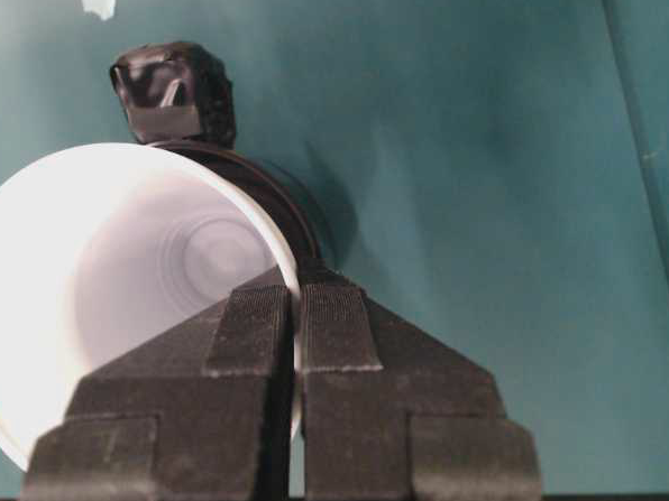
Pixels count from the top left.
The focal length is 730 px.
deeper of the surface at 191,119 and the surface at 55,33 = surface at 55,33
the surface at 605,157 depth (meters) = 0.230
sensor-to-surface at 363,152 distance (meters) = 0.234
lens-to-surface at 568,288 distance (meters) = 0.235
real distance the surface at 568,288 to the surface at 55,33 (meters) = 0.185
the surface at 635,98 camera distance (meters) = 0.227
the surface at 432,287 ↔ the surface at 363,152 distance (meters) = 0.049
